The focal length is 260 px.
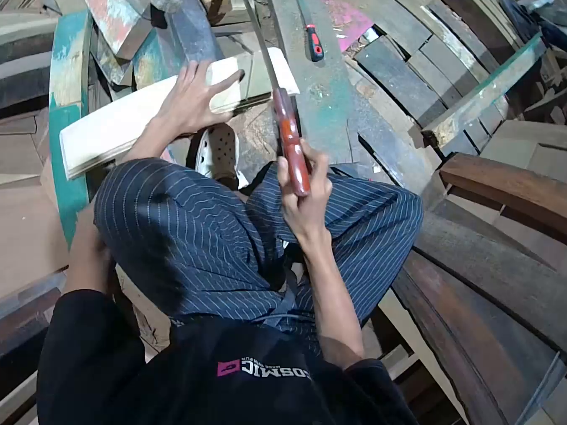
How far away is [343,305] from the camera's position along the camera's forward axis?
0.373 meters

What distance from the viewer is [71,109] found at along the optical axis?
41.7 centimetres

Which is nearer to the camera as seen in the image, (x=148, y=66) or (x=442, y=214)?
(x=148, y=66)

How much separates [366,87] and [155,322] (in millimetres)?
914

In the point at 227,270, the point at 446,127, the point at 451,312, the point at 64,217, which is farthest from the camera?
the point at 446,127

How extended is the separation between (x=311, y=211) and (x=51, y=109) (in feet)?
2.096

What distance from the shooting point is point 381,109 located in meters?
0.636

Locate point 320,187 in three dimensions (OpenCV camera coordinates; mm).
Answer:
(46, -30, 315)

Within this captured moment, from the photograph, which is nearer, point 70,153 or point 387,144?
point 70,153

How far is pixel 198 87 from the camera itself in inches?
14.32

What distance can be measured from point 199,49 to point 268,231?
1.368 ft

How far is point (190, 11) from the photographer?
1.491ft

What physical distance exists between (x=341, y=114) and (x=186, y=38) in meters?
0.385

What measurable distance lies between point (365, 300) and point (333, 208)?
20.3 cm

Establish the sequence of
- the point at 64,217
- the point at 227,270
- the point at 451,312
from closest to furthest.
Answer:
1. the point at 227,270
2. the point at 451,312
3. the point at 64,217

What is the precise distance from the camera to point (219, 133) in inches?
21.39

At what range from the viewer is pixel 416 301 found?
1.587ft

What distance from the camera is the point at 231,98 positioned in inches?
16.08

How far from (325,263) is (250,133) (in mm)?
411

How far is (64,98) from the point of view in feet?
1.330

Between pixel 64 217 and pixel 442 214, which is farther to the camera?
pixel 442 214

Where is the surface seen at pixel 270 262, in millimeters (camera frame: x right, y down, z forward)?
(-26, 104, 531)

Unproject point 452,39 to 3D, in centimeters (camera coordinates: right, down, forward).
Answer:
(62.3, -58.7, 60.4)
